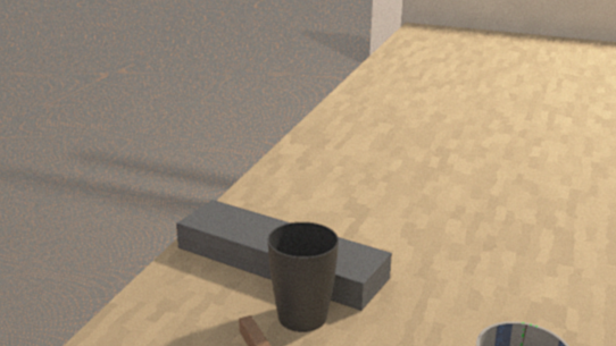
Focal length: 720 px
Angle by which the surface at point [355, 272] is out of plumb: 90 deg
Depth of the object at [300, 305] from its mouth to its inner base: 85 millimeters
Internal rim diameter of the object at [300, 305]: 65 millimeters
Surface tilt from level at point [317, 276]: 86 deg
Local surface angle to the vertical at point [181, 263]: 90 deg
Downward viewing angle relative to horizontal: 25 deg
